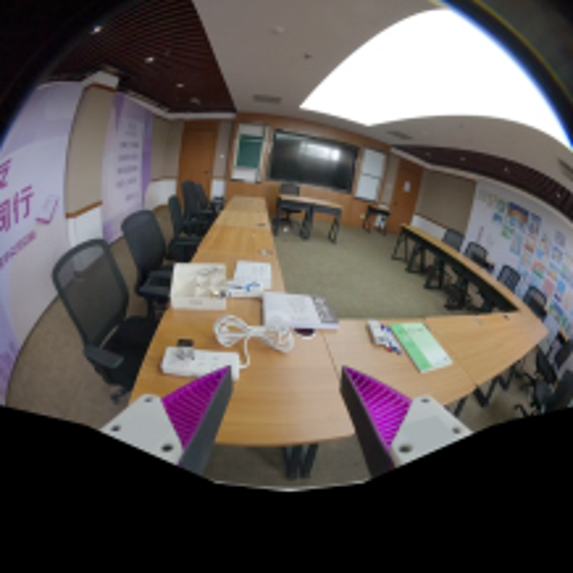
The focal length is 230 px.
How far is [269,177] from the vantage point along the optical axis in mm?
5307

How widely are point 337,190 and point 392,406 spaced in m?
6.34

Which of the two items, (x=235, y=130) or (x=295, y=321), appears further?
(x=235, y=130)

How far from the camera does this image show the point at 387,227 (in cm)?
657.4

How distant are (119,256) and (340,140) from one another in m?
5.57

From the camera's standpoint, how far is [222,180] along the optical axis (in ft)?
17.35

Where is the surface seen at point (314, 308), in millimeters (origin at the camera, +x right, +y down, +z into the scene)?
(110, 89, 915)

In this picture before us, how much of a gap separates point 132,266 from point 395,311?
3.30 meters

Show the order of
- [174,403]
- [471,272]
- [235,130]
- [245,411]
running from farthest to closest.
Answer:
[235,130], [471,272], [245,411], [174,403]

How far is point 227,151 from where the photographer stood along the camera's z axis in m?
4.91

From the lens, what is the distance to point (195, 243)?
177.0 cm

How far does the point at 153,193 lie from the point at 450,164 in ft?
24.59

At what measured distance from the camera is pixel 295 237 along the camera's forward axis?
4.35 m

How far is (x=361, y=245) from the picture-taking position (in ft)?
15.36

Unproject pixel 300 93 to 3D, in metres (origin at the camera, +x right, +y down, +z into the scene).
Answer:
(0.217, -3.059, 2.657)

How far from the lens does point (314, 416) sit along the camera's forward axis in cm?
51.8

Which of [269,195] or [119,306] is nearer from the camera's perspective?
[119,306]
